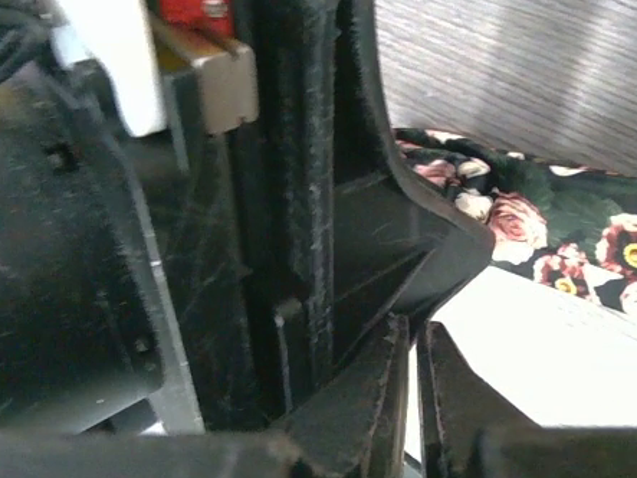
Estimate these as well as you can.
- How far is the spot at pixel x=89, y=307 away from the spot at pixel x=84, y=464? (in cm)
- Approx. 5.4 centimetres
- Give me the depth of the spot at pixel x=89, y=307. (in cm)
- Approx. 8.7 centimetres
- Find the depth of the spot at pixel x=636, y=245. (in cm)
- Approx. 15.6 centimetres
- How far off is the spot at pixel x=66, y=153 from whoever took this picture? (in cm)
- Approx. 8.8 centimetres
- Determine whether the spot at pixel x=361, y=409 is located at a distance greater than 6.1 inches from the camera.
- Nope
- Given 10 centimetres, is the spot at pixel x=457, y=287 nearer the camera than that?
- Nope
